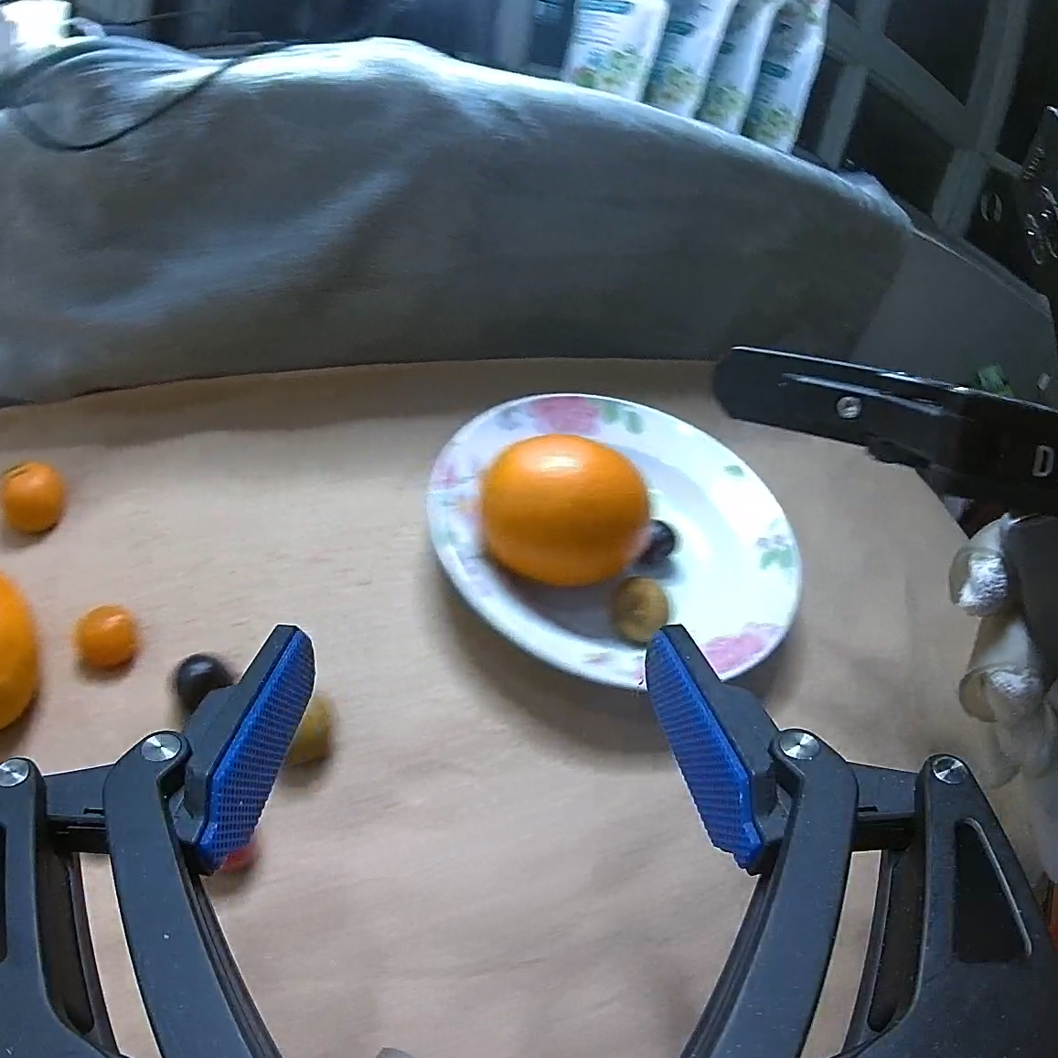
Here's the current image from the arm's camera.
depth of the grey blanket-covered cushion
a. 24.5 centimeters
b. 6.3 centimeters
c. 12.4 centimeters
a. 24.5 centimeters

Looking at the smooth fruit at (x=564, y=502), how wide is it?
a. 10.4 centimeters
b. 6.9 centimeters
b. 6.9 centimeters

